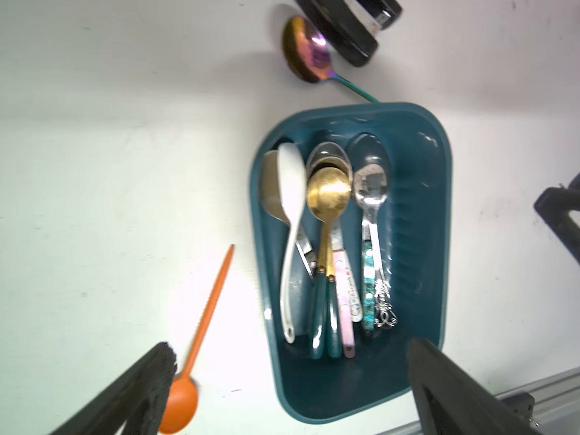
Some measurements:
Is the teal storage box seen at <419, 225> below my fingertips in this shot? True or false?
False.
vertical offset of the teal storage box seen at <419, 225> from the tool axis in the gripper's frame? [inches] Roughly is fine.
It's 1 in down in the gripper's frame.
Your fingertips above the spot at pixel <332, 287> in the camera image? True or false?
False.
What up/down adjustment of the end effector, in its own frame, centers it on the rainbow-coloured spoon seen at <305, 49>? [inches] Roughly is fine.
Move the gripper 4 in up.
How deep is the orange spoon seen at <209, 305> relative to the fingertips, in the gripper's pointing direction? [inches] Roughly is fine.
Around 4 in forward.
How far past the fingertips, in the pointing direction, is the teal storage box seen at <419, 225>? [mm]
Still 144 mm.
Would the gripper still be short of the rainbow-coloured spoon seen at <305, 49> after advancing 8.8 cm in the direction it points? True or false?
True.
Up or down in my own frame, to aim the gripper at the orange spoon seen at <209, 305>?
Shift down.
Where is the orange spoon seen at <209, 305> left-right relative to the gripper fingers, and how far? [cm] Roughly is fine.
Something like 8 cm left.
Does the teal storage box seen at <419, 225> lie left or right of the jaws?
Right, no doubt.
